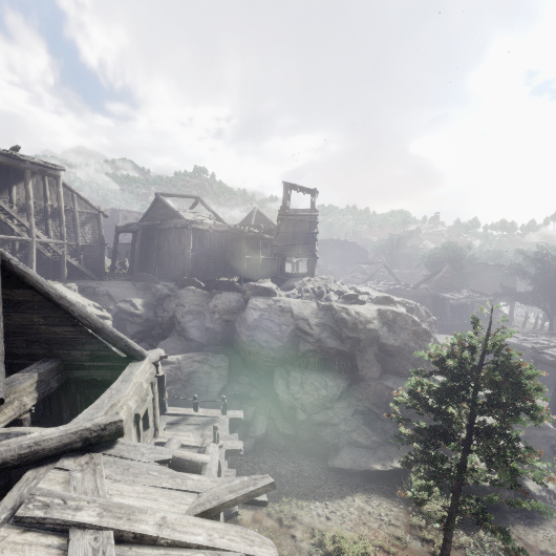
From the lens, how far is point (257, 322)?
1943 cm

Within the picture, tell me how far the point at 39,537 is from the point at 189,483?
2064mm

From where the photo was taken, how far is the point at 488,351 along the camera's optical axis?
32.3 ft

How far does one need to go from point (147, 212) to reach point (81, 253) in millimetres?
9661

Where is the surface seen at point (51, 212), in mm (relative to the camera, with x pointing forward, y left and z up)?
(26249, 18246, 5233)

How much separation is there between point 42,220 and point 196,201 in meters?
15.1

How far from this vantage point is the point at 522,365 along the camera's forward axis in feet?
31.3

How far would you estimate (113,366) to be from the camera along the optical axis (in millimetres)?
9877

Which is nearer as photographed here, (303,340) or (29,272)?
(29,272)

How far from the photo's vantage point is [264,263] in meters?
39.1

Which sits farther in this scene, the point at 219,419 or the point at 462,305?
the point at 462,305

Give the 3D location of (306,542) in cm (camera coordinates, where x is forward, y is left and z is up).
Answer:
(1067, -93, -866)

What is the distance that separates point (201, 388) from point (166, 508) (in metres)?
13.4

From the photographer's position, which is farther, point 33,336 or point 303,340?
point 303,340

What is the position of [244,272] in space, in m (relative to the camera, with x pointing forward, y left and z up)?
(36.28, 3.64, 0.53)

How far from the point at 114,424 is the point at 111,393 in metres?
2.36

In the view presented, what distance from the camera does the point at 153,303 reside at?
88.6 feet

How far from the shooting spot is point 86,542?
3.65 metres

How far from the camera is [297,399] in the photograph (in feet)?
52.6

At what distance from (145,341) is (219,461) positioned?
58.6ft

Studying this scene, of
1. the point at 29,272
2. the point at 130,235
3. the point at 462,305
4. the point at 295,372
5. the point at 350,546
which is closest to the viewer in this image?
the point at 29,272

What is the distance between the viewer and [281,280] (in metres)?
29.6

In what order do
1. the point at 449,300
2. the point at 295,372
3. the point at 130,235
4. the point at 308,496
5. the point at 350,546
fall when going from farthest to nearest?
the point at 130,235, the point at 449,300, the point at 295,372, the point at 308,496, the point at 350,546
